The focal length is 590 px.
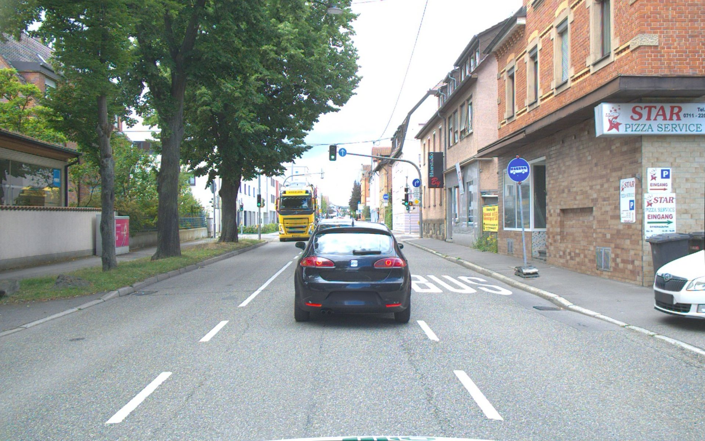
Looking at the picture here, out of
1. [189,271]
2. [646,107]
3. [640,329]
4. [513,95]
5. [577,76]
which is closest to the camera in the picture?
[640,329]

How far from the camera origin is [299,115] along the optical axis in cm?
3503

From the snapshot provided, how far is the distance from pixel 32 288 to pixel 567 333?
1066 centimetres

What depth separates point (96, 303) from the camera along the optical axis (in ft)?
37.6

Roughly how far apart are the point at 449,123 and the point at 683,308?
85.8ft

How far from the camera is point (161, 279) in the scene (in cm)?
1555

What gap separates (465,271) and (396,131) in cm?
4552

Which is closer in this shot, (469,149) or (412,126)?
(469,149)

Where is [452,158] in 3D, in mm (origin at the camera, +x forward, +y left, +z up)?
(32661, -5214, 3064)

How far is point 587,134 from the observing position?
14960mm

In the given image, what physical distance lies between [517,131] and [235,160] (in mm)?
14472

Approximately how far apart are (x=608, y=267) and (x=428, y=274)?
4755 mm

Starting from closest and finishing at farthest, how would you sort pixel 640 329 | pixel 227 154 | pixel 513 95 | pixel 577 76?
pixel 640 329 → pixel 577 76 → pixel 513 95 → pixel 227 154

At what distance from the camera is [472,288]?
523 inches

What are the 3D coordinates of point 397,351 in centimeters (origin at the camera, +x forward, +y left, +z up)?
(690, -46, -149)

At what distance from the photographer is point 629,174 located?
12.8m

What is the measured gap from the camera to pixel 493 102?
26771 mm

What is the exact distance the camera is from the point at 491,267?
57.1 ft

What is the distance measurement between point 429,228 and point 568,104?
27.6 m

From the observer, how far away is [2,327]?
9.00 meters

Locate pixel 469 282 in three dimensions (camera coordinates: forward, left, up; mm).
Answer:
(14557, -2724, -1542)

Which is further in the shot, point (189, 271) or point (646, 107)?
point (189, 271)
